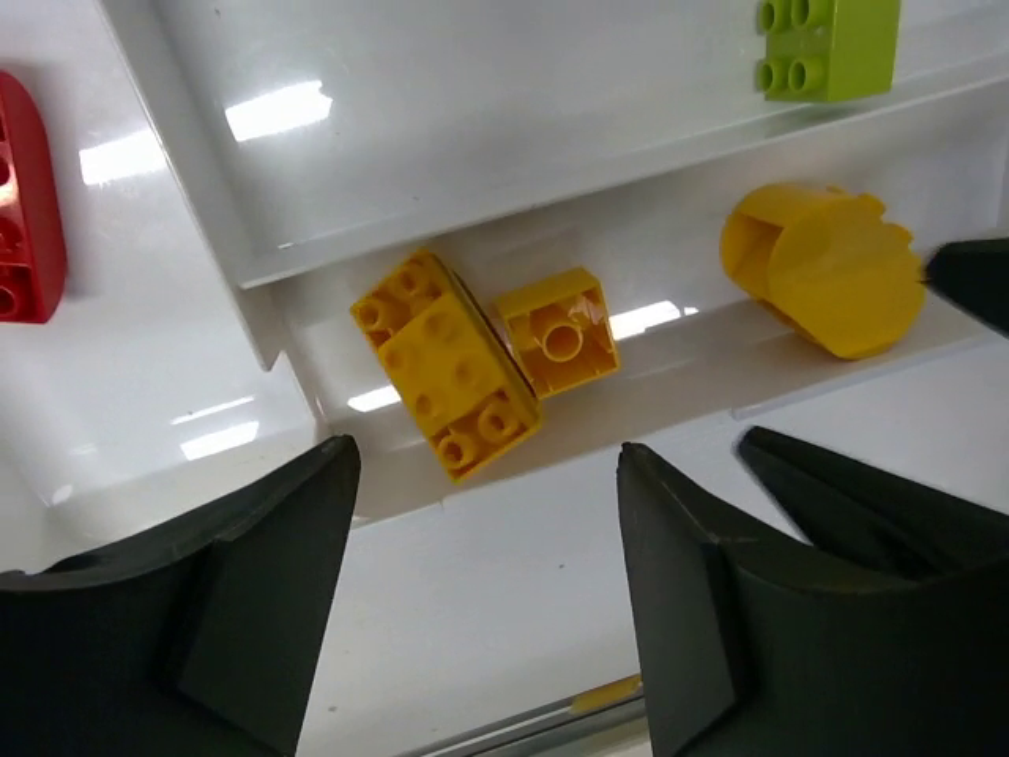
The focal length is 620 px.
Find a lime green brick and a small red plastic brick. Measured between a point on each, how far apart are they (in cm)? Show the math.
Lime green brick: at (831, 48), depth ≈ 16.2 cm
Small red plastic brick: at (33, 248), depth ≈ 16.1 cm
Offset across the image ≈ 21.7 cm
Depth offset = 16.2 - 16.1 = 0.1 cm
Total distance = sqrt(offset across the image^2 + depth offset^2) = sqrt(21.7^2 + 0.1^2) = 21.7 cm
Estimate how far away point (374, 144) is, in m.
0.180
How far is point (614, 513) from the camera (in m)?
0.262
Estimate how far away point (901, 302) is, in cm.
19.9
